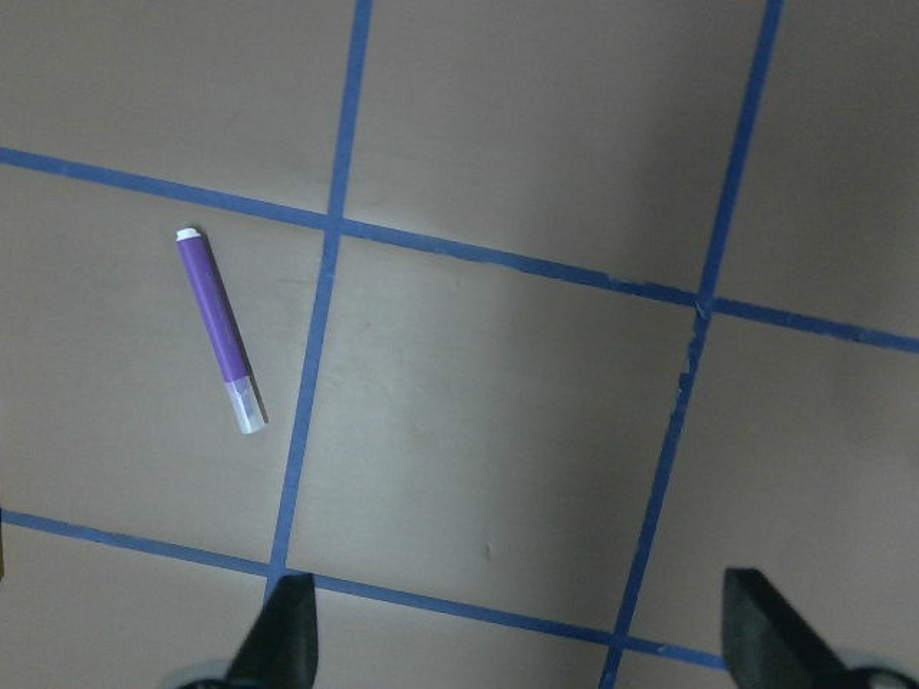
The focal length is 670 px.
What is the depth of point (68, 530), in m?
0.457
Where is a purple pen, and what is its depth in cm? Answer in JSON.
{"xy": [220, 332], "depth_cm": 42.3}
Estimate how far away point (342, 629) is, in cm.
46.8
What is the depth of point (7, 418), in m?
0.444
